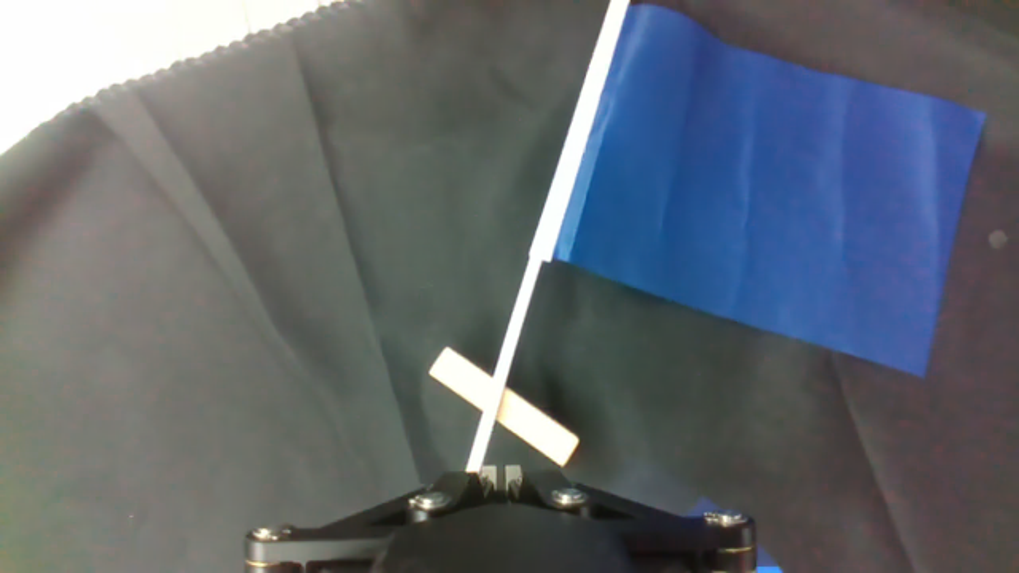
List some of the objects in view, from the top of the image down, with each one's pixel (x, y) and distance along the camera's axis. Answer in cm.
- blue flag: [718, 179], 36.9 cm
- wooden stick: [454, 371], 34.0 cm

